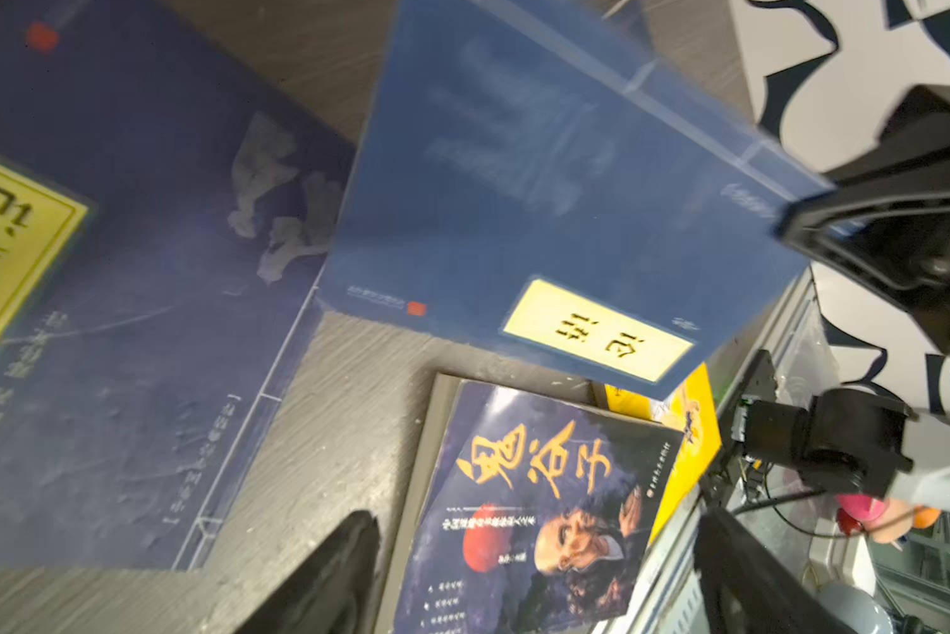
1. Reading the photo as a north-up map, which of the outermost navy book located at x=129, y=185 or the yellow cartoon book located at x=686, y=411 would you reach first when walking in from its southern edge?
The yellow cartoon book
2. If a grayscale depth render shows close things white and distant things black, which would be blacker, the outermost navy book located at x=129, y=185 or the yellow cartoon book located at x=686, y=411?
The yellow cartoon book
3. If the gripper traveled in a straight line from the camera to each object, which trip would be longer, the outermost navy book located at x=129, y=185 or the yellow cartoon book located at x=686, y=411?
The yellow cartoon book
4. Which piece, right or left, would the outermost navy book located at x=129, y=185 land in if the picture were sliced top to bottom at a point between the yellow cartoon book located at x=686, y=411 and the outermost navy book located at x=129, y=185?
Left
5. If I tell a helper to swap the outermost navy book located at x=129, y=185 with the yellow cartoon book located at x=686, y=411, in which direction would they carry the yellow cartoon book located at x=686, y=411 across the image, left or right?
Left
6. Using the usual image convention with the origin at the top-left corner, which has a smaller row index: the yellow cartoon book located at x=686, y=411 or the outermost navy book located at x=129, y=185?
The outermost navy book
